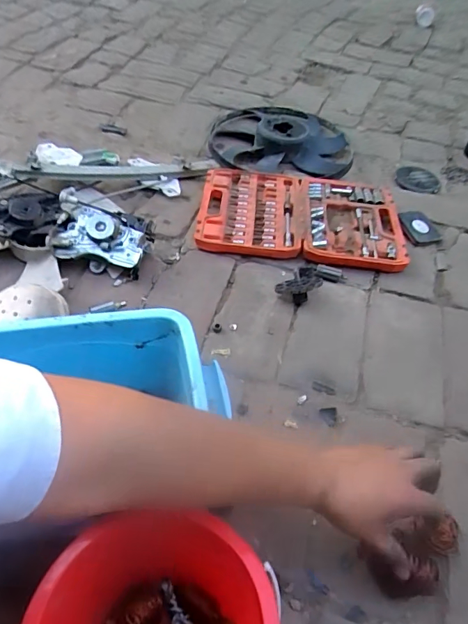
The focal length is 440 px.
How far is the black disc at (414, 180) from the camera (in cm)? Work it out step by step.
Endpoints: (394, 175), (440, 184)
Actual size ≈ 10.9 cm
Size in the image = sqrt((440 - 394)^2 + (184 - 175)^2) = 47 px
Depth = focal length * actual size / size in the image = 440 * 10.9 / 47 = 102.0 cm
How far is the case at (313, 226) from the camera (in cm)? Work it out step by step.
Endpoints: (196, 217), (406, 241)
Actual size ≈ 41.8 cm
Size in the image = sqrt((406 - 196)^2 + (241 - 217)^2) = 211 px
Depth = focal length * actual size / size in the image = 440 * 41.8 / 211 = 87.2 cm
